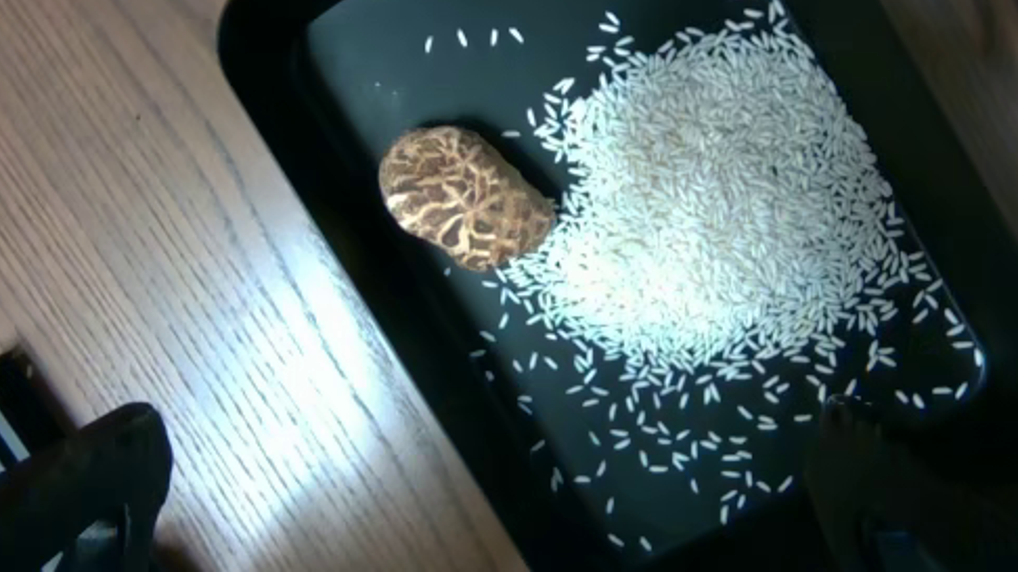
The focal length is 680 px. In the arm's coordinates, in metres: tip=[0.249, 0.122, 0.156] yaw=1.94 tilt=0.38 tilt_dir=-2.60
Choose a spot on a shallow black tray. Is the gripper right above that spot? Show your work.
Shallow black tray: at (338, 80)
Going straight down, the gripper lands at: (515, 256)
Gap right in the image ~ -0.068 m
Gap up in the image ~ 0.063 m
Image right, in the arm's axes = (cos(yaw), sin(yaw)) = (cos(1.94), sin(1.94)) = (-0.361, 0.933)
Image up, in the arm's axes = (-sin(yaw), cos(yaw)) = (-0.933, -0.361)
Move = gap right * image right + gap up * image up = -0.068 * (-0.361, 0.933) + 0.063 * (-0.933, -0.361) = (-0.034, -0.086) m
Goal = tip + move = (0.249, 0.122) + (-0.034, -0.086) = (0.215, 0.036) m
Length of the move = sqrt((-0.034)**2 + (-0.086)**2) = 0.092 m
Lined up (within 0.02 m)? 0.092 >= 0.02, so no
